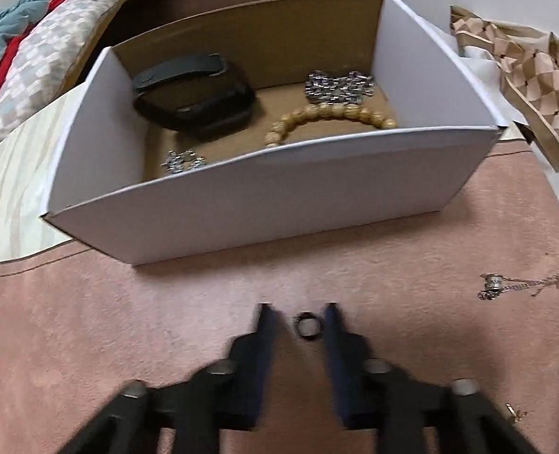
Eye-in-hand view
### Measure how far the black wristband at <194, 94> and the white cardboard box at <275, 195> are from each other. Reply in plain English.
It comes to 93 mm.

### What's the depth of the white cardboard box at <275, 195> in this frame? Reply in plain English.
The white cardboard box at <275, 195> sits about 103 mm away.

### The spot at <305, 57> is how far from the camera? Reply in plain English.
Its depth is about 170 mm.

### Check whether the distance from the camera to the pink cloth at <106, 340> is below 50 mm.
no

